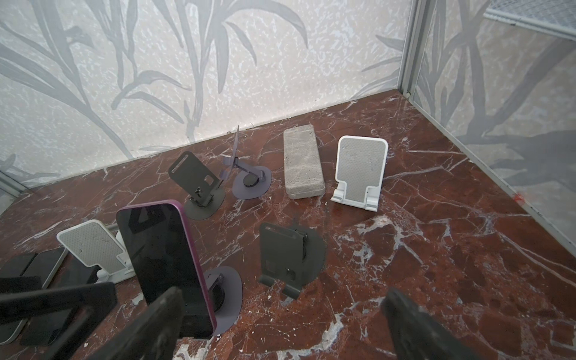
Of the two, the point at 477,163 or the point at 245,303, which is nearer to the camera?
the point at 245,303

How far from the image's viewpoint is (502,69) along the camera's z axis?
0.316m

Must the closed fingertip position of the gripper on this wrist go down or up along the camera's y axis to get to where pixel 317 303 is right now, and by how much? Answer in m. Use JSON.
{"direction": "down", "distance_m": 0.091}

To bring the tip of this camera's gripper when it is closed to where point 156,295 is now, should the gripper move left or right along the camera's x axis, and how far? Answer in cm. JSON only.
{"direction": "left", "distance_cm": 13.2}

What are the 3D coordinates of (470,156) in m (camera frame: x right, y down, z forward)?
(0.316, -0.040, 0.337)

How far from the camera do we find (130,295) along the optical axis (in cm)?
31.6

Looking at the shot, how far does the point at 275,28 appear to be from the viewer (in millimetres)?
443

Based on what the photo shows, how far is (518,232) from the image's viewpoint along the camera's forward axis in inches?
9.93

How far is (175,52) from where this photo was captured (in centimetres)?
45.5

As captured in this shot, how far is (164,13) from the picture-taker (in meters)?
0.409

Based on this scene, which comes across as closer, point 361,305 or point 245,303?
point 361,305

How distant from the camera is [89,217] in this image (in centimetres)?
46.1

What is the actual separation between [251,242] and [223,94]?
0.375m

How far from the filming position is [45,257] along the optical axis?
1.306 ft

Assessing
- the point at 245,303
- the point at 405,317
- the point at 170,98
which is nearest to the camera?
the point at 405,317

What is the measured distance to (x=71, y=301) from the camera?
11.0 centimetres

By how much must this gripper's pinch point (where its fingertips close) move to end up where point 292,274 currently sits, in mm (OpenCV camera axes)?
(13, 57, 157)

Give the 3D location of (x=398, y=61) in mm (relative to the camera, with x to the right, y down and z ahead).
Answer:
(294, -281, 508)

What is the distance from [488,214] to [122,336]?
0.394 metres

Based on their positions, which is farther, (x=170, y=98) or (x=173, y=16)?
(x=170, y=98)

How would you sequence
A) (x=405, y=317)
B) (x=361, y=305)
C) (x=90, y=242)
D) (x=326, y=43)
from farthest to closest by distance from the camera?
(x=326, y=43), (x=90, y=242), (x=361, y=305), (x=405, y=317)

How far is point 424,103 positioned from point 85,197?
886 mm

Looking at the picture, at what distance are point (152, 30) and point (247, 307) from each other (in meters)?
0.529

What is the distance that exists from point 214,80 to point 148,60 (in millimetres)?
143

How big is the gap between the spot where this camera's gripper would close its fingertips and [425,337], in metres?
0.055

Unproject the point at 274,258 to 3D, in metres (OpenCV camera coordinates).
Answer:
(-0.009, 0.090, 0.253)

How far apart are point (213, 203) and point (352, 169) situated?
10.50 inches
